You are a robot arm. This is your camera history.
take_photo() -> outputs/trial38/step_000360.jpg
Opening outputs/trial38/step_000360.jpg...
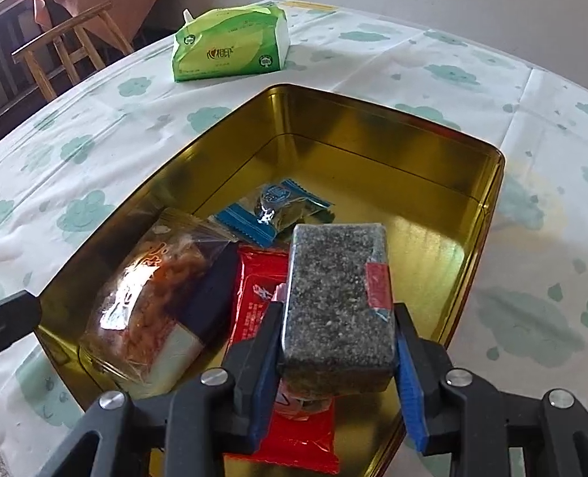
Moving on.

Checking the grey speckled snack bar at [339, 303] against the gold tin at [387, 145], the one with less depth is the grey speckled snack bar.
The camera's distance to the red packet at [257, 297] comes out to 16.8cm.
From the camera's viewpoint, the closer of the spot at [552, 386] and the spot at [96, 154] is the spot at [552, 386].
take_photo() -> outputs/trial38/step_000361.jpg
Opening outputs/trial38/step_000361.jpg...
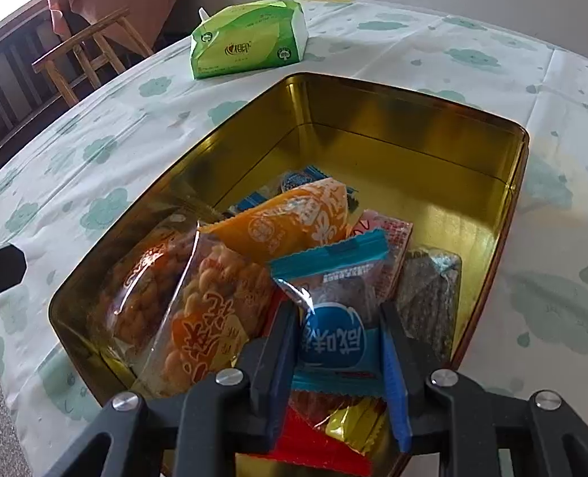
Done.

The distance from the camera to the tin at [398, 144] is 23.5cm.
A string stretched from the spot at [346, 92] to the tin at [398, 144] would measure 5.3cm.
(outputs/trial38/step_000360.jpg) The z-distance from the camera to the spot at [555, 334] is 15.4cm.
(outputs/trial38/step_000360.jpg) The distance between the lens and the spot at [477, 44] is 41.0cm.
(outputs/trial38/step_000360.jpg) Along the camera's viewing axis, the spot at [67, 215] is 25.8cm out.
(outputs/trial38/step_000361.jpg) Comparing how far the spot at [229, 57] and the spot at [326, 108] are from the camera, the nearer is the spot at [326, 108].
